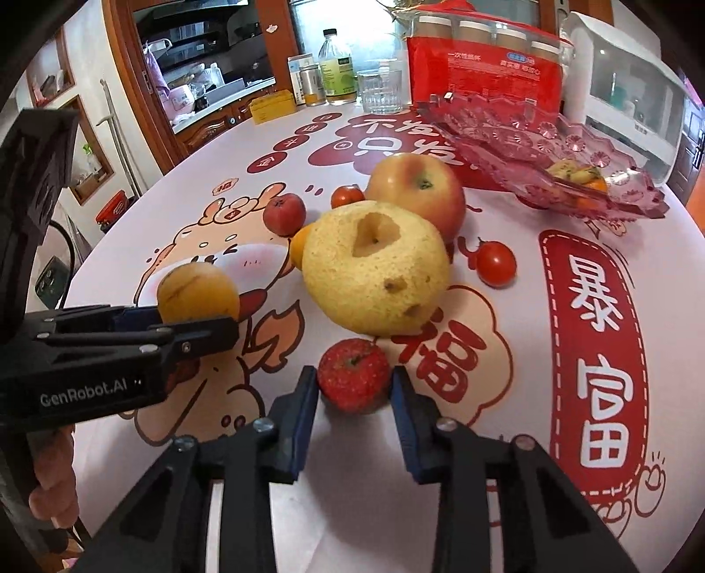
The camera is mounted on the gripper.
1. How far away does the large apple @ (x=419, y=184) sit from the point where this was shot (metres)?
0.147
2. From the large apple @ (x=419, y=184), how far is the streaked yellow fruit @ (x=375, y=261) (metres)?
0.074
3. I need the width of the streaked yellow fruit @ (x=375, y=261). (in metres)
0.065
